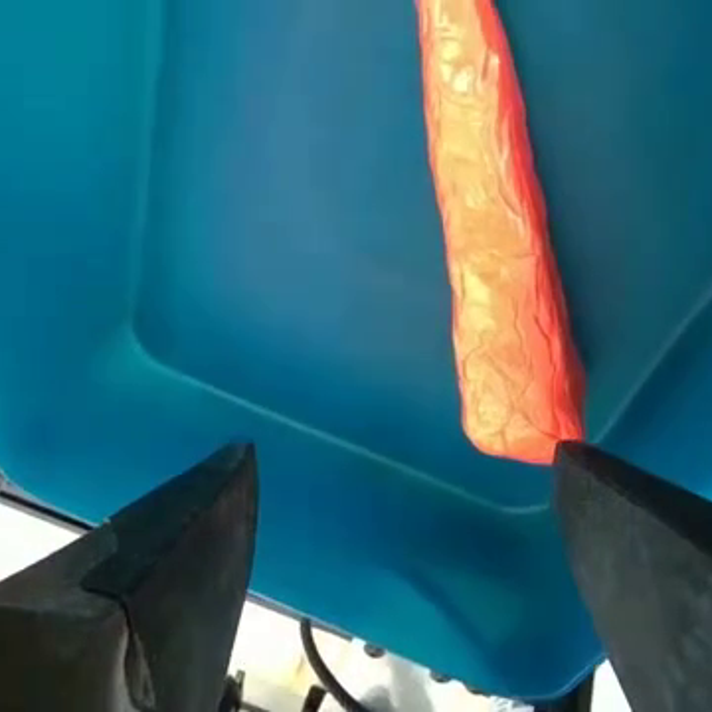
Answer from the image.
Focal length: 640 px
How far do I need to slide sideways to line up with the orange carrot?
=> Roughly 2.8 centimetres to the right.
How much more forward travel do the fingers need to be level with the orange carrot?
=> About 6.0 centimetres along the axis.
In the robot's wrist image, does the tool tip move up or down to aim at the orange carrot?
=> Go up to aim at the orange carrot.
